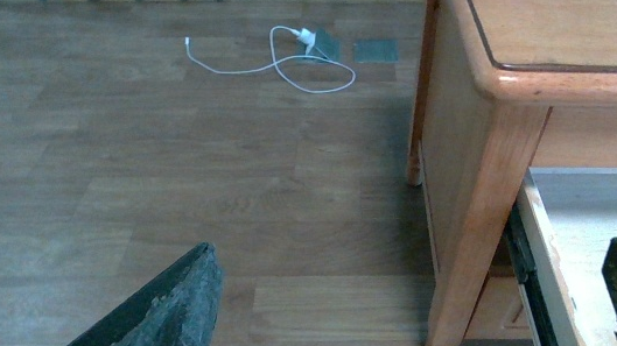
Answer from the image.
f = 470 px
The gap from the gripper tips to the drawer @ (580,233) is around 16 inches.
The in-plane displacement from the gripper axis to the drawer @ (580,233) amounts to 8 inches to the right and 8 inches down.
